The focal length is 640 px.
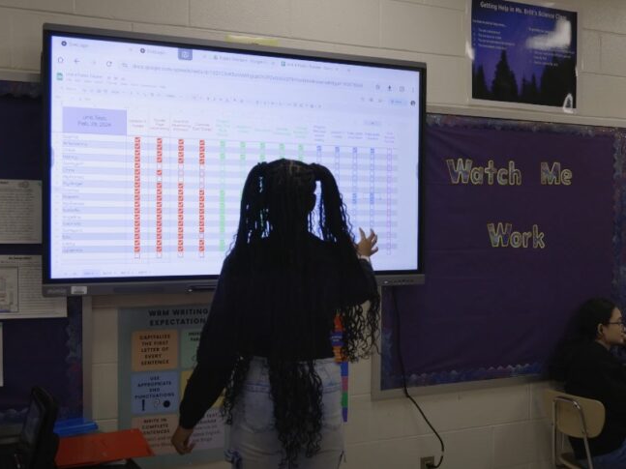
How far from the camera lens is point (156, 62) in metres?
2.14

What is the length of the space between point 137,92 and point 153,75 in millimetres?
77

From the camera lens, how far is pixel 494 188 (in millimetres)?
2773

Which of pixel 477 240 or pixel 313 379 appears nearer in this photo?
pixel 313 379

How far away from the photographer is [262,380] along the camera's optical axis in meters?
1.65

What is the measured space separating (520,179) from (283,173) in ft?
5.04

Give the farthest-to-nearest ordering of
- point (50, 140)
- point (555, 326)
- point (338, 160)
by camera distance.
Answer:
point (555, 326) > point (338, 160) > point (50, 140)

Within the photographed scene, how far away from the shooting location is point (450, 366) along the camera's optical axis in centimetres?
270

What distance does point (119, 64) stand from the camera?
6.87ft

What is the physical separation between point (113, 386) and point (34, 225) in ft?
1.97

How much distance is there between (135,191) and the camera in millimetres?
2130

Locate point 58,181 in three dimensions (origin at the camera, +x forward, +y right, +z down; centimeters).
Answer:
(203, -79, -17)

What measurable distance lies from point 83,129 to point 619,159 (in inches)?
94.1

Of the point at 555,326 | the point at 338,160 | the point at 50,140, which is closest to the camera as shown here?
the point at 50,140

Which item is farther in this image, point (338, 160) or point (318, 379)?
point (338, 160)

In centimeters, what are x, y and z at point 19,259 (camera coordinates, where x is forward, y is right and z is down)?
(208, -94, 8)

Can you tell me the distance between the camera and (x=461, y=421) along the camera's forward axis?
9.03 ft

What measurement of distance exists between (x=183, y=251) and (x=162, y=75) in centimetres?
59

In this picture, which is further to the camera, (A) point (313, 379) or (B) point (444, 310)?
(B) point (444, 310)

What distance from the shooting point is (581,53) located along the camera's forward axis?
2956 millimetres

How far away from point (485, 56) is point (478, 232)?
77cm

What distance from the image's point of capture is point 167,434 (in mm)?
2282

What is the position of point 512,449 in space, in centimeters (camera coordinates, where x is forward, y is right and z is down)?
(288, 90, 97)
